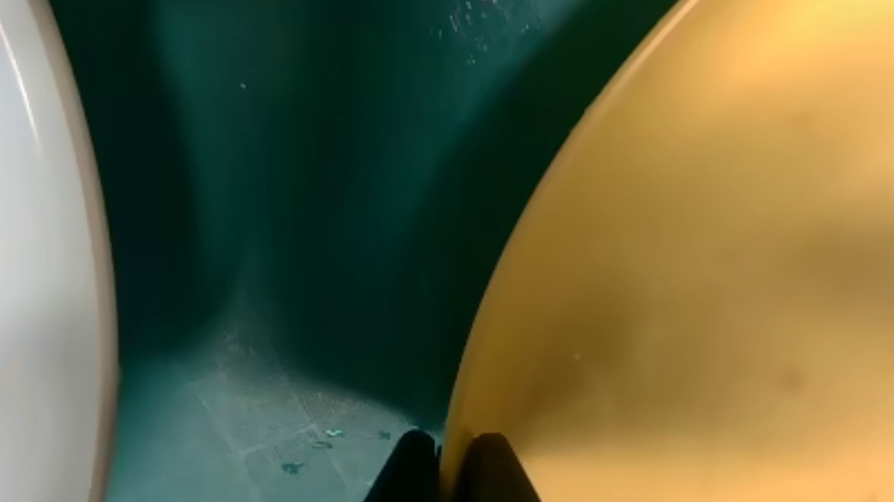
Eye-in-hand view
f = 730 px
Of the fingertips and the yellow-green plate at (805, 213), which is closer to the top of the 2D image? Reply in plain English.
The yellow-green plate at (805, 213) is nearer the top of the 2D image than the fingertips.

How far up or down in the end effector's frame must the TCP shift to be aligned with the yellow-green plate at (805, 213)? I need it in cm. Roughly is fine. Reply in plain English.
In gripper coordinates, the vertical correction needed to align with the yellow-green plate at (805, 213) is 3 cm up.

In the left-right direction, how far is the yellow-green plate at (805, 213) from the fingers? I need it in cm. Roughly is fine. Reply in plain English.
The arm's lateral step to align the jaws with the yellow-green plate at (805, 213) is 5 cm to the right.

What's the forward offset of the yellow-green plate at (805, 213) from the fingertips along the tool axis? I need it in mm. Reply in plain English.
Moving straight along its axis, the tool tip reaches the level of the yellow-green plate at (805, 213) after 12 mm.

